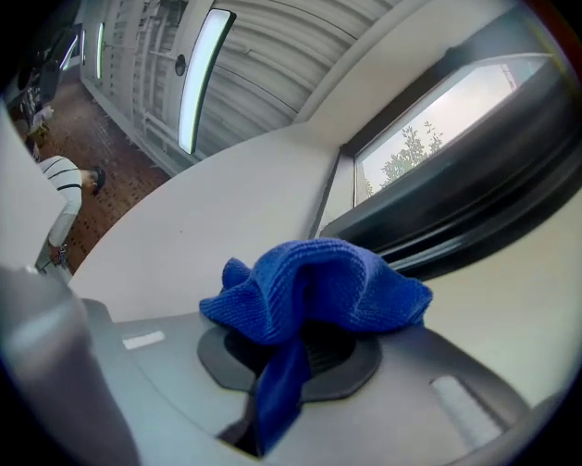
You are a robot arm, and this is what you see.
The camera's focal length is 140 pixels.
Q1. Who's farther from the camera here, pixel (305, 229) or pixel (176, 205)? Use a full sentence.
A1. Of pixel (305, 229) and pixel (176, 205), the one with the larger depth is pixel (305, 229).

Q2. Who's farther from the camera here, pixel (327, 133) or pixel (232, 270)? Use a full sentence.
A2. Of pixel (327, 133) and pixel (232, 270), the one with the larger depth is pixel (327, 133).

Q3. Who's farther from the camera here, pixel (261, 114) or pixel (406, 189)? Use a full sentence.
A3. Of pixel (261, 114) and pixel (406, 189), the one with the larger depth is pixel (261, 114).

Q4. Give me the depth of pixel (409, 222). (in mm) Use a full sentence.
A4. The camera is separated from pixel (409, 222) by 107 mm.

